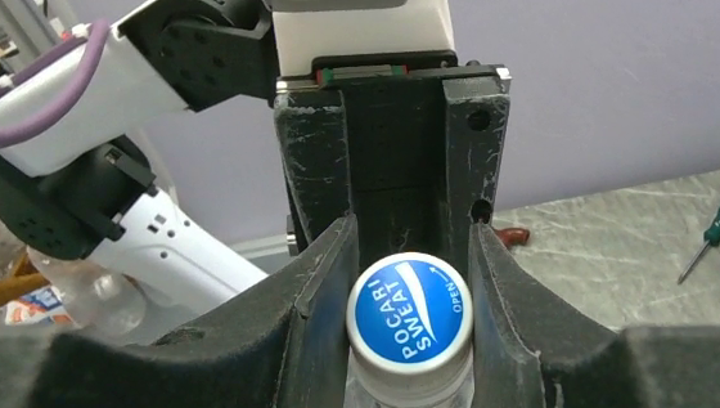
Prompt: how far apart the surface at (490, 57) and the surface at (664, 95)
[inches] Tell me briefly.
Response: I get 9.5 inches.

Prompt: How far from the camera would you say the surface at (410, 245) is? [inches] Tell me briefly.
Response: That's 8.9 inches.

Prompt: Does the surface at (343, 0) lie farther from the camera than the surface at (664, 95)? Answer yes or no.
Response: no

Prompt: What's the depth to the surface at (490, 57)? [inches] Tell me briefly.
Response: Roughly 25.6 inches.

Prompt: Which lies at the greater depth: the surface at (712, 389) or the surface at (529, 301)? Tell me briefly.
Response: The surface at (529, 301) is more distant.

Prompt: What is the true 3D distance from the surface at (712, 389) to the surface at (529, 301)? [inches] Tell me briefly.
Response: That's roughly 2.3 inches.

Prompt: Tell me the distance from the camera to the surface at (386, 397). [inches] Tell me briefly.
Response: Around 5.0 inches.

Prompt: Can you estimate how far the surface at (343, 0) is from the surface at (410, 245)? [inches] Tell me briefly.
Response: The distance is about 4.1 inches.

